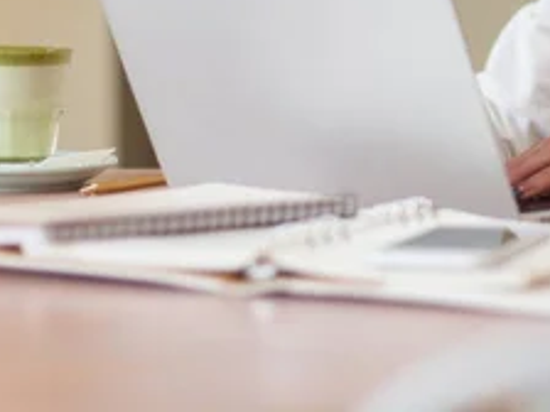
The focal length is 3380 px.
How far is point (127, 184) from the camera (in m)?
2.594
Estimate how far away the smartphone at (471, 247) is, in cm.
208.1
